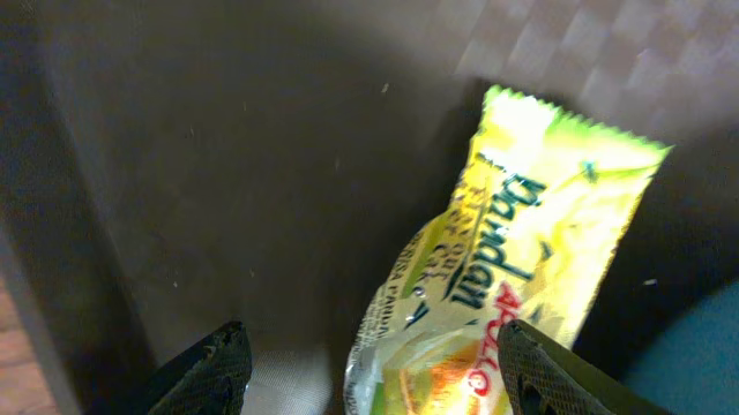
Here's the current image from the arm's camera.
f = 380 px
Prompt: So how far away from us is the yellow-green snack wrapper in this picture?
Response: roughly 9.5 centimetres

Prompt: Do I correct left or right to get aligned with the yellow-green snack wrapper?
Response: right

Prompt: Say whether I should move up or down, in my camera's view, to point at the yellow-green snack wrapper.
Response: up

